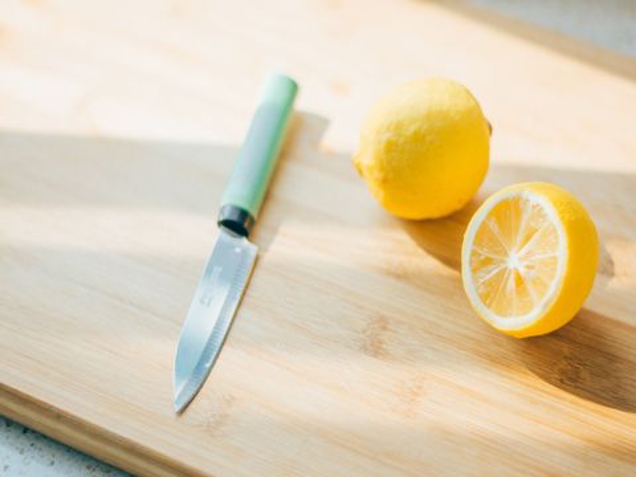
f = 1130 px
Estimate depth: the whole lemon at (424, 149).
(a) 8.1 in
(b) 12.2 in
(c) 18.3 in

c

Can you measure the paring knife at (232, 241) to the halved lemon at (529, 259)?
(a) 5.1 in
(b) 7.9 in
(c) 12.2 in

a

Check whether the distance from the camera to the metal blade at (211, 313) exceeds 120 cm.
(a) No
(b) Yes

a

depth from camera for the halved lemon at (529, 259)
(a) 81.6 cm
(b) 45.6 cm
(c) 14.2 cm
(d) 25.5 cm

b

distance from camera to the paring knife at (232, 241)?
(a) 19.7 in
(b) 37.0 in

a

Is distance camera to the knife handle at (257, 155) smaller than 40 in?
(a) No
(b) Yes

b

